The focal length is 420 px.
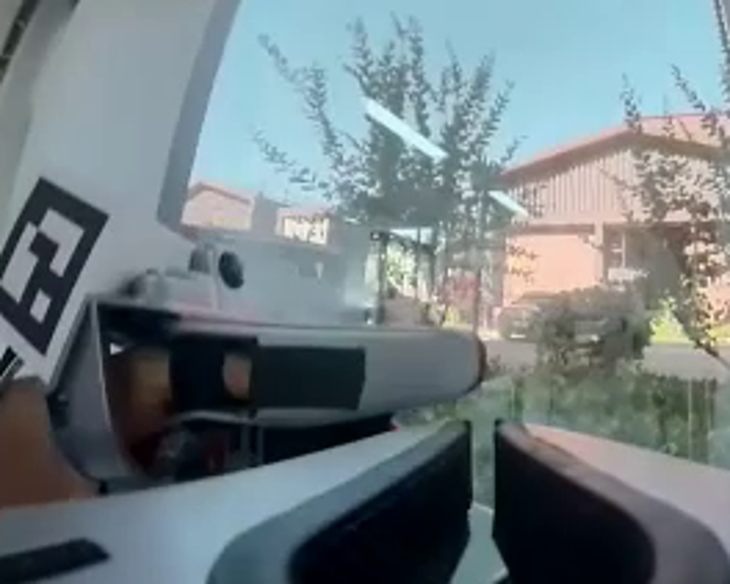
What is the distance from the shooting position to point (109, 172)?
59.8 cm

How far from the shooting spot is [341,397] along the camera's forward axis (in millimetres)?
134

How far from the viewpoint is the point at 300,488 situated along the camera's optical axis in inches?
2.98

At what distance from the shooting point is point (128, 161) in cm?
61.7

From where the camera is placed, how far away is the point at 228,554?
0.056m

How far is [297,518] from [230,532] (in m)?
0.011

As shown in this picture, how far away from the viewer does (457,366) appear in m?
0.141

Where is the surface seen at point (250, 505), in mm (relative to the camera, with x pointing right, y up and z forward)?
(-20, -35, 69)

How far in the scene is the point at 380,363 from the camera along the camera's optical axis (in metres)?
0.136

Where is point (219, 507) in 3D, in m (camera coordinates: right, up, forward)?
(-0.024, -0.035, 0.067)

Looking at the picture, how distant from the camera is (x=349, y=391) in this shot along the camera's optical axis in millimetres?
135

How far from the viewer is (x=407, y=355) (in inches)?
5.41

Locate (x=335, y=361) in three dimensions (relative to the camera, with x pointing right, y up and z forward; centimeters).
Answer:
(-0.9, -2.1, 13.4)
